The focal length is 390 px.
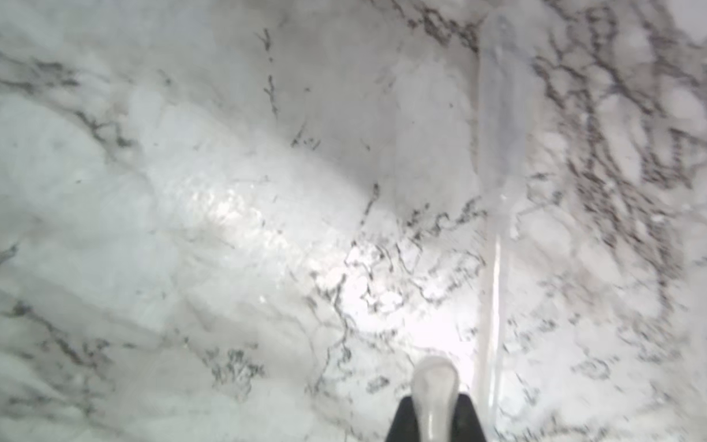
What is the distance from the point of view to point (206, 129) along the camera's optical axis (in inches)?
4.80

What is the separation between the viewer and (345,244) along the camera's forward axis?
133 mm

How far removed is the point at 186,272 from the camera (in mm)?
141

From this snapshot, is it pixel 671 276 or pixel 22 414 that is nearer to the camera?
pixel 671 276

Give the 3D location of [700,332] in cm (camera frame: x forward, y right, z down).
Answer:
(13.6, 14.2, 4.3)

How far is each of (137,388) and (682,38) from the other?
21.4 centimetres

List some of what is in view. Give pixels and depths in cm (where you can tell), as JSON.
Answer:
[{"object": "worktop", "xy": [100, 261], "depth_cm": 14.1}, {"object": "clear pipette", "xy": [497, 130]}]

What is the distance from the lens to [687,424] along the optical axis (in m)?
0.155

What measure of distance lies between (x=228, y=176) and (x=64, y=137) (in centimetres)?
4.4

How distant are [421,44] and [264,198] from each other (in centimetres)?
6.5

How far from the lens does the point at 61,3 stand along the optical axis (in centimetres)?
11.3

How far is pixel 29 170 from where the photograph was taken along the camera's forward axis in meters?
0.131

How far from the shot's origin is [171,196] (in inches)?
5.16

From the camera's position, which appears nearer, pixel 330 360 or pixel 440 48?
pixel 440 48

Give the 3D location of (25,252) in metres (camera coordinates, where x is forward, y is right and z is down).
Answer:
(0.142, -0.097, 0.008)

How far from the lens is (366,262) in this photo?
0.135 meters

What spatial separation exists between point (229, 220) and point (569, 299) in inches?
4.82
